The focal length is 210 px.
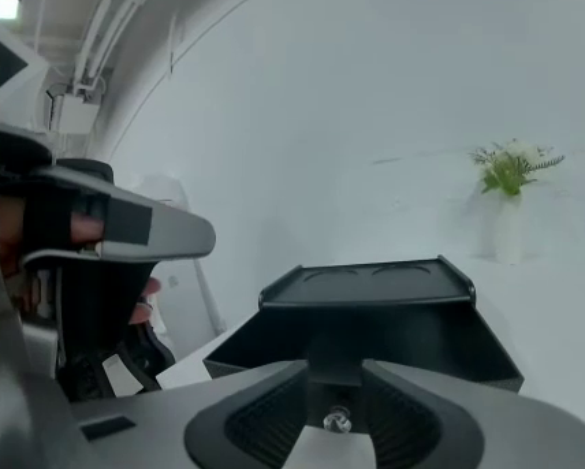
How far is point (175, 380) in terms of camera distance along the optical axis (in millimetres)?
209

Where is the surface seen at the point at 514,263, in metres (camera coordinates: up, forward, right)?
(-0.053, 0.319, 0.521)

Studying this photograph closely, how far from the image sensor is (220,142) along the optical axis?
94.4cm

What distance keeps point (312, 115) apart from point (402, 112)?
29.6 cm

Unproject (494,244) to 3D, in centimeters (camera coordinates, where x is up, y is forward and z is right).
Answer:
(-1.0, 39.8, 53.5)

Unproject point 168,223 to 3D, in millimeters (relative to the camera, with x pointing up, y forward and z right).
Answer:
(6, 95, -58)

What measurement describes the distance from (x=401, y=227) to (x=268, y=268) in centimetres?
55.2

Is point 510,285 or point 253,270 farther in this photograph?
point 253,270

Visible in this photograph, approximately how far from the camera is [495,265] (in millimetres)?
348

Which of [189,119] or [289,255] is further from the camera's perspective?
[189,119]

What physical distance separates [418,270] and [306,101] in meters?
0.680

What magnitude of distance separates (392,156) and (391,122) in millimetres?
104

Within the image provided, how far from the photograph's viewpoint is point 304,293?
246mm

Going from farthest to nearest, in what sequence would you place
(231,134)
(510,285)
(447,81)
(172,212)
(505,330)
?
(231,134) > (447,81) > (510,285) > (505,330) > (172,212)

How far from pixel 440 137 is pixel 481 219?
25.3 cm

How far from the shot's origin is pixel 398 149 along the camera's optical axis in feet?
1.738

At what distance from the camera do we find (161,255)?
0.292 feet

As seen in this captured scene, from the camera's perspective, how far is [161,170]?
132.2 cm

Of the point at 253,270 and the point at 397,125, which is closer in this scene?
the point at 397,125

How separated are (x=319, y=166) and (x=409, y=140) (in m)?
0.293

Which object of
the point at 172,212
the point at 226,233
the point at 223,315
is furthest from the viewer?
the point at 223,315

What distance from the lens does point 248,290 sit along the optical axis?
976mm

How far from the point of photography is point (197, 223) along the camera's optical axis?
0.370 feet
